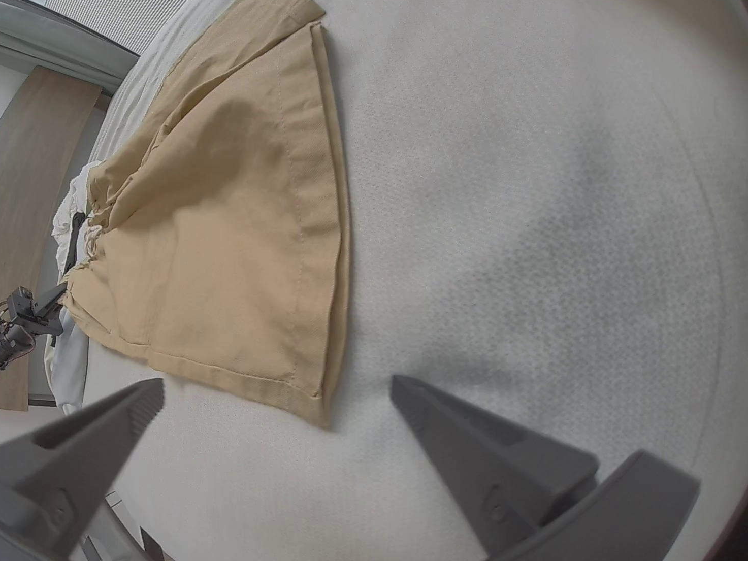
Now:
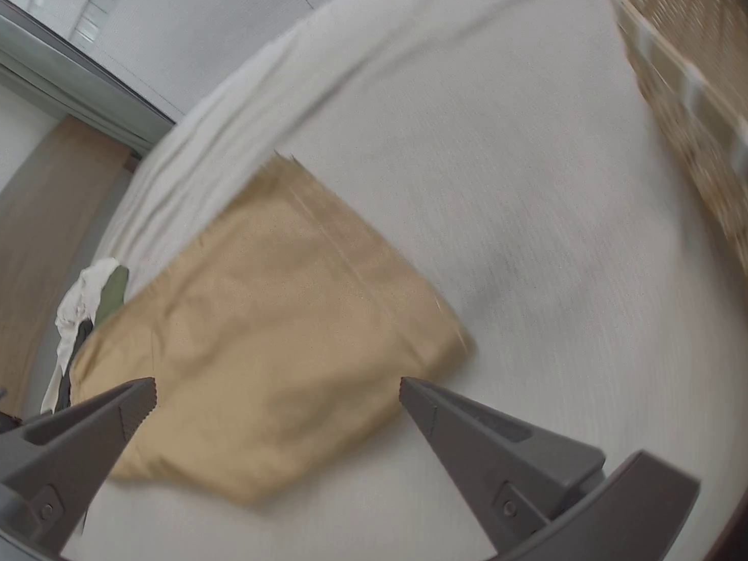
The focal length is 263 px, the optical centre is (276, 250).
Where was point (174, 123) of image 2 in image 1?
[139, 54]
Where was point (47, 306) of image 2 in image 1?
[43, 238]
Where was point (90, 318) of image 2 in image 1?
[82, 210]
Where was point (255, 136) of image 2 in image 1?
[204, 17]
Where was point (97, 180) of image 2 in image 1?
[74, 120]
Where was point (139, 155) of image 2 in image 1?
[109, 92]
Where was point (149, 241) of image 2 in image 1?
[127, 130]
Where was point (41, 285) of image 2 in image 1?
[35, 220]
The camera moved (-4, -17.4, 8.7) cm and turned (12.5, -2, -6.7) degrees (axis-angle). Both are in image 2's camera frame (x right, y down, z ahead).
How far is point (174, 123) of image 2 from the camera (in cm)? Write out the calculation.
Match in image 1: (139, 54)
Lens distortion: too large to triangulate
Estimated depth: about 121.1 cm
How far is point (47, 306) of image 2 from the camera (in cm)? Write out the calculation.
Match in image 1: (43, 238)
Lens distortion: too large to triangulate
Estimated depth: about 75.8 cm
